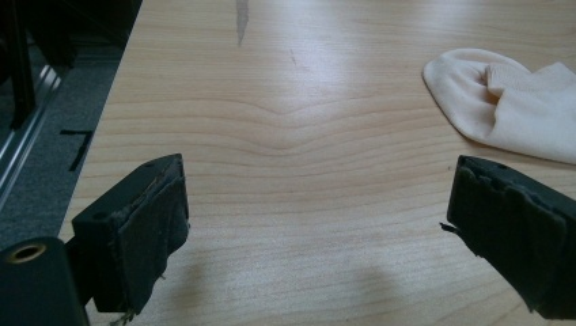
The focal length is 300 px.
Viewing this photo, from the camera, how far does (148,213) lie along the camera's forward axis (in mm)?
69

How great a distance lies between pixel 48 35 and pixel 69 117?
29.0 centimetres

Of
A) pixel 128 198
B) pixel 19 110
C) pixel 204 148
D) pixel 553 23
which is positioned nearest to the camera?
pixel 128 198

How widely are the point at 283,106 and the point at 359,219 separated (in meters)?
0.073

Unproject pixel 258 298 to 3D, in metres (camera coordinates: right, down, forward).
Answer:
(-0.009, 0.046, 0.100)

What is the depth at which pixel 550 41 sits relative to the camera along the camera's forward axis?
0.248 metres

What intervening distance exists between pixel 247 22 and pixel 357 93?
9.9cm

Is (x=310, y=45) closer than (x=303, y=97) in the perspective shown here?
No

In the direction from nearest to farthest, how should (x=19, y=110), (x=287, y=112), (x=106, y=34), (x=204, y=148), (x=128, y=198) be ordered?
(x=128, y=198) → (x=204, y=148) → (x=287, y=112) → (x=19, y=110) → (x=106, y=34)

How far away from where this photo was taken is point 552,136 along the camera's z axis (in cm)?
15.4

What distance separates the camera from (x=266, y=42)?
7.77 inches

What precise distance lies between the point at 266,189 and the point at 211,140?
0.122ft

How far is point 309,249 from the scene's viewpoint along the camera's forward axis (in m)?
0.112

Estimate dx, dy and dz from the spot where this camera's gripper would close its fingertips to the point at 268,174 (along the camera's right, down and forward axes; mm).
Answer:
(-19, -1, 19)

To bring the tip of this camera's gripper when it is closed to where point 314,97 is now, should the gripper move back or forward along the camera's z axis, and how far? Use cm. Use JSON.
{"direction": "forward", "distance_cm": 5.5}

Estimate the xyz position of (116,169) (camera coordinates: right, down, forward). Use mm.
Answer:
(-72, 3, 124)

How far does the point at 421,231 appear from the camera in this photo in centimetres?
12.1

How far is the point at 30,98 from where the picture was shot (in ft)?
2.991

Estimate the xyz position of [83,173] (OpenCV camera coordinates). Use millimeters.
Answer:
(-85, 5, 122)

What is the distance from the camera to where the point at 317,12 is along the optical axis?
0.233m

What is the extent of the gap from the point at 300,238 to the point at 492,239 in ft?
0.204

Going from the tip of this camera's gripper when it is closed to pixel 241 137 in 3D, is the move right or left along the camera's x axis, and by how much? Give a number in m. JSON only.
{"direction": "left", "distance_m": 0.033}

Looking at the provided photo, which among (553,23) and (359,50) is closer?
(359,50)

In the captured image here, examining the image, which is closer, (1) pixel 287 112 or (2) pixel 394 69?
(1) pixel 287 112

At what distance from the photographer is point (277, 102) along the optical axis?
161 mm

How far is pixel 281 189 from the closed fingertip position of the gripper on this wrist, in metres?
0.020

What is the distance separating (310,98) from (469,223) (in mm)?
106
